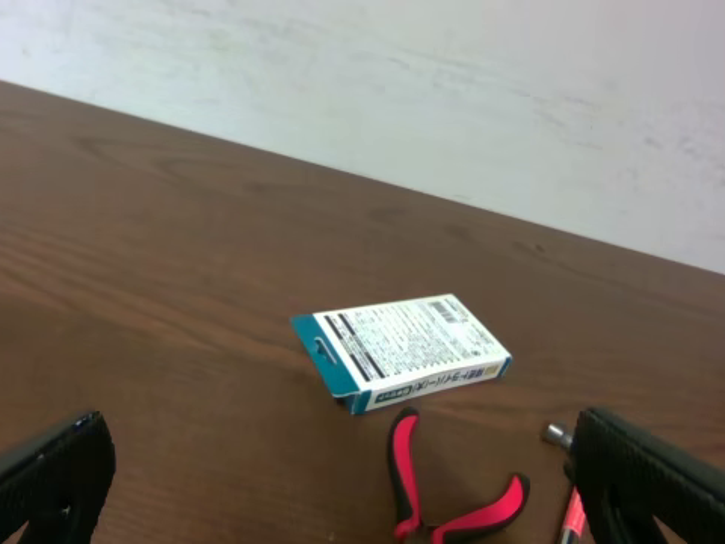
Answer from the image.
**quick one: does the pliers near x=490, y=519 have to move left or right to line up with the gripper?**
Left.

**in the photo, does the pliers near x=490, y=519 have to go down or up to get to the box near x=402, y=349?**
Up.

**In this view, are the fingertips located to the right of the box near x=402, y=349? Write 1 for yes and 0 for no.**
0

